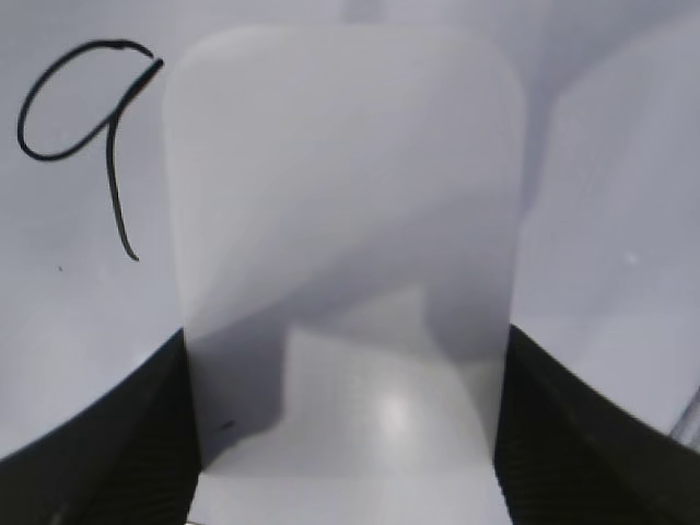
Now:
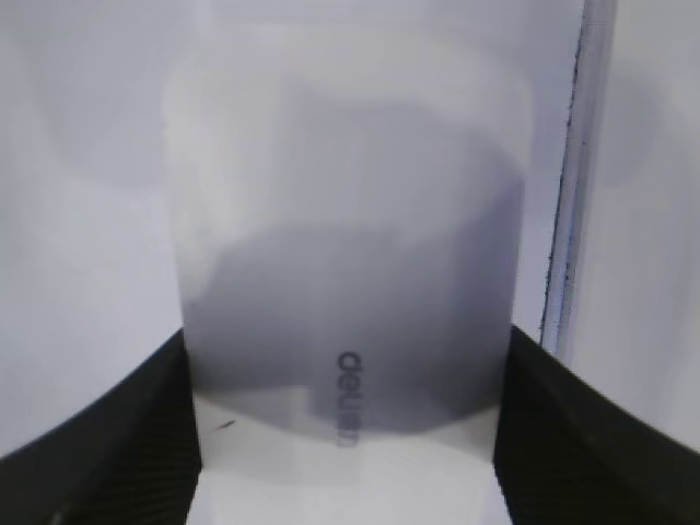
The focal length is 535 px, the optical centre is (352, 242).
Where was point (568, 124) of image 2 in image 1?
out of view
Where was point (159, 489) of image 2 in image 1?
on the gripper
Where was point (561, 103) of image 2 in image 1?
out of view
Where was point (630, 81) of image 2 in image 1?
out of view
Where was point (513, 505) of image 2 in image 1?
on the gripper
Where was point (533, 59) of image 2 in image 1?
out of view
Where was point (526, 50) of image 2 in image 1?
out of view
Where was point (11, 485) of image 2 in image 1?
on the gripper
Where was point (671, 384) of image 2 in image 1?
out of view
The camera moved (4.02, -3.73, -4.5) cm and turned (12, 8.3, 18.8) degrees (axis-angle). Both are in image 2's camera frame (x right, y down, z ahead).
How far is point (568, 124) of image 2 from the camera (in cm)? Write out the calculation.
In image 1: out of view, so can't triangulate
Depth by eye ≈ 29.9 cm
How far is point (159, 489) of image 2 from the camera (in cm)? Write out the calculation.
In image 1: it moves with the camera, so can't triangulate
Depth by eye ≈ 8.7 cm
